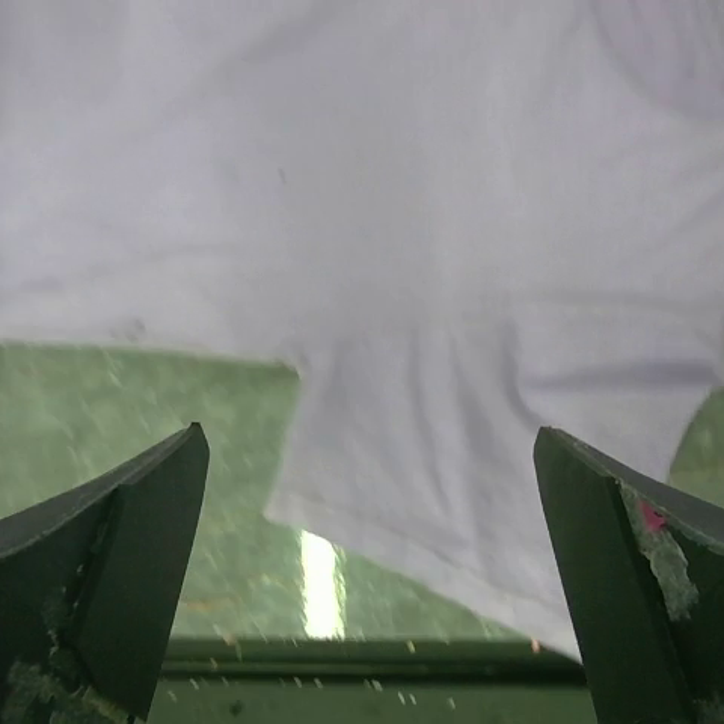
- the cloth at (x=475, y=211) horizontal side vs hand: right
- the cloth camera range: 12.8 in
